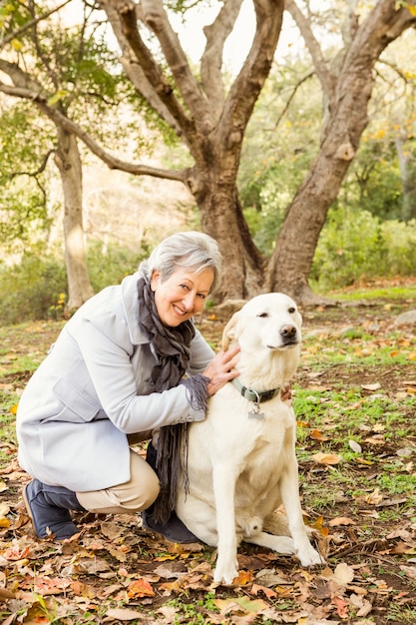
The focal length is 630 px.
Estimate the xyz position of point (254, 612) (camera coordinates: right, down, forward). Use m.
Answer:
(0.19, 1.20, 2.53)

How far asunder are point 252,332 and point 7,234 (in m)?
13.1

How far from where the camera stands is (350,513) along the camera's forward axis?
11.5 feet

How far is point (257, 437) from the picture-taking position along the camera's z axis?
2.92 metres

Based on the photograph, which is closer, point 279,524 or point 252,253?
point 279,524

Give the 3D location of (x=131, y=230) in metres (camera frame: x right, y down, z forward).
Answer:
(-3.54, -3.79, 29.17)

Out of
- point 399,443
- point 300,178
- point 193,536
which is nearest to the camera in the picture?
point 193,536

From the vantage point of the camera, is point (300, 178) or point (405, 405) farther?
point (300, 178)

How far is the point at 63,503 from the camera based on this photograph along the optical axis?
3.28 m

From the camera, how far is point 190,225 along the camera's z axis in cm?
2561

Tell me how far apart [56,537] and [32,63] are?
1444 cm

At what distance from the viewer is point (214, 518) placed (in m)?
3.14

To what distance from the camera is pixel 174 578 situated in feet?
9.46

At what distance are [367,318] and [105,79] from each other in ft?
25.5

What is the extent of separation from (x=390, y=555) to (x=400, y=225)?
17961 millimetres

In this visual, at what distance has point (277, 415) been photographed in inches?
117

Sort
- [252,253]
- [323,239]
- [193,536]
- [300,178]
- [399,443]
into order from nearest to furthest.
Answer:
[193,536], [399,443], [252,253], [323,239], [300,178]

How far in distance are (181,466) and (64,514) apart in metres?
0.71

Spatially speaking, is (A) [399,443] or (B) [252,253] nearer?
(A) [399,443]

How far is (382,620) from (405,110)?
2065cm

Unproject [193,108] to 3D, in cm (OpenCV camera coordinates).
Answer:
(-24, -332, 1030)

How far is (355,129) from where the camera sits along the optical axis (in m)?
10.2

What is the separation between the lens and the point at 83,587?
107 inches
